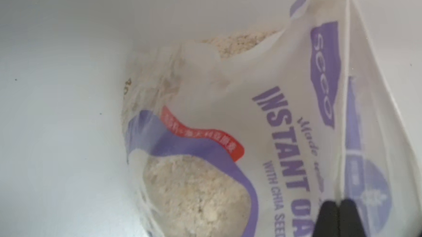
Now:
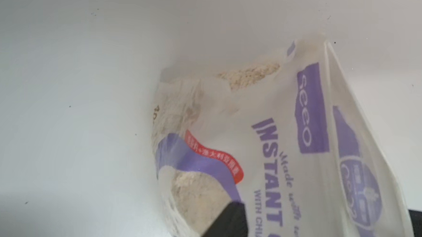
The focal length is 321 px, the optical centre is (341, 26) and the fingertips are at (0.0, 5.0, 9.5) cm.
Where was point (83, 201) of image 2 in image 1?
[35, 191]
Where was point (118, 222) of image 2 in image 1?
[79, 215]
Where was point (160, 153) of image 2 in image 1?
[130, 134]
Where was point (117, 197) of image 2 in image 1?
[77, 186]
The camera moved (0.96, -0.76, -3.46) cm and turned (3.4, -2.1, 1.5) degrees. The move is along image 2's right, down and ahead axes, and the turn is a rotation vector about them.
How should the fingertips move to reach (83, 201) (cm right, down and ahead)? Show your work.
Same point in image 1: (35, 191)
Lens distortion: small
With the camera's turn undone = (35, 191) rotated by (-3.4, 2.1, -1.5) degrees = (52, 218)
Parallax in x = 52 − 83 = -31 px
Pixels from centre = 52 − 341 = -289 px
Depth = (focal length × move right − pixels from centre × move ahead) ÷ parallax = (321 × 0.96 − (-289) × (-3.46)) ÷ (-31) = (308.16 − 999.94) ÷ (-31) = -691.78 ÷ (-31) = 22.3 cm
Right of the camera ≈ -18.0 cm
Down from the camera ≈ 11.4 cm
From the fingertips = (right, down, depth) − fingertips = (-18.0, 11.4, 22.3) − (0.0, 5.0, 9.5) = (-18.0, 6.4, 12.8) cm
Between the fingers? no
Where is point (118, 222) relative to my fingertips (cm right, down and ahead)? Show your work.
Same point in image 1: (79, 215)
Lens distortion: small
With the camera's turn undone = (79, 215) rotated by (-3.4, 2.1, -1.5) degrees = (94, 242)
Parallax in x = 94 − 118 = -24 px
Pixels from centre = 94 − 341 = -247 px
Depth = (focal length × move right − pixels from centre × move ahead) ÷ parallax = (321 × 0.96 − (-247) × (-3.46)) ÷ (-24) = (308.16 − 854.62) ÷ (-24) = -546.46 ÷ (-24) = 22.8 cm
Right of the camera ≈ -15.9 cm
Down from the camera ≈ 13.1 cm
From the fingertips = (right, down, depth) − fingertips = (-15.9, 13.1, 22.8) − (0.0, 5.0, 9.5) = (-15.9, 8.1, 13.3) cm
Between the fingers? no
